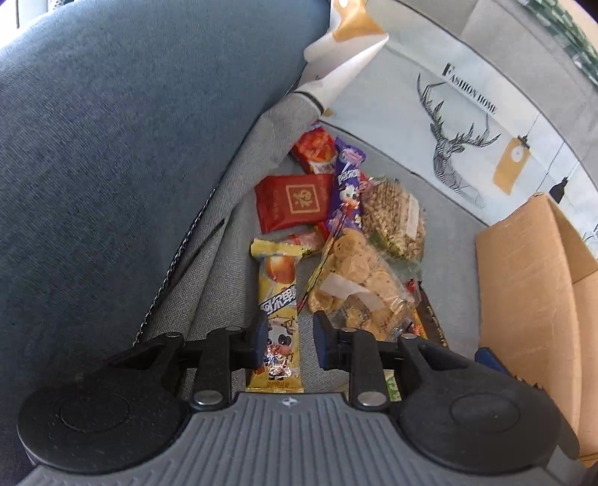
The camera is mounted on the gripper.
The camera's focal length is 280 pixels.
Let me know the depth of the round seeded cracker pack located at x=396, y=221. around 9.9 inches
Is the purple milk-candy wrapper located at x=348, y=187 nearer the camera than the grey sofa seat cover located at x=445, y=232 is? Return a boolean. true
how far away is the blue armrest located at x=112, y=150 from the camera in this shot around 3.2 inches
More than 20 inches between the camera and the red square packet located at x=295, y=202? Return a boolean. false
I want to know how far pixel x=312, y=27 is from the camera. around 9.4 inches
